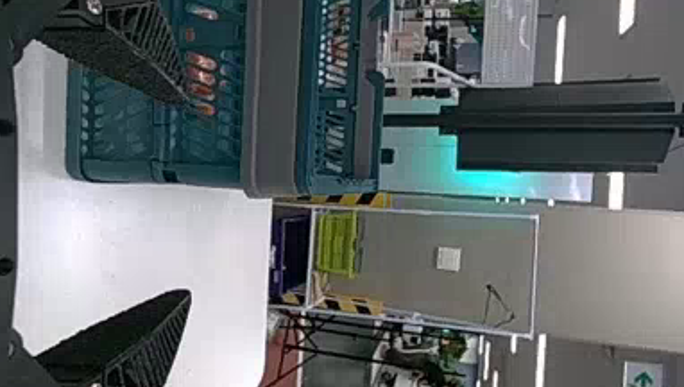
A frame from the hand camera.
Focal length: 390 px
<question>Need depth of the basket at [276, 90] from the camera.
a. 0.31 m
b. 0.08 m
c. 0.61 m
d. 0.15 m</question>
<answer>a. 0.31 m</answer>
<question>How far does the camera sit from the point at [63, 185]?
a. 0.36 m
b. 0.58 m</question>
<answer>a. 0.36 m</answer>
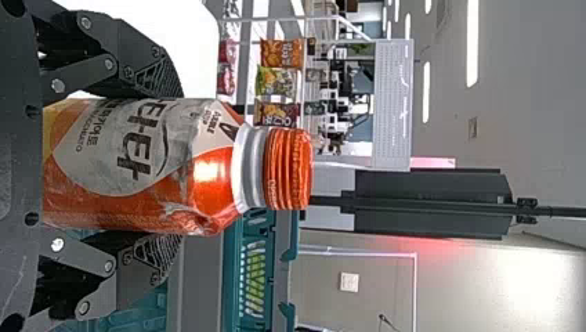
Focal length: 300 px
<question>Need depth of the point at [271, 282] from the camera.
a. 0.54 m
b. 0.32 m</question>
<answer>a. 0.54 m</answer>
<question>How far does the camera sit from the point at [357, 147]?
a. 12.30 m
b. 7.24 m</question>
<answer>b. 7.24 m</answer>
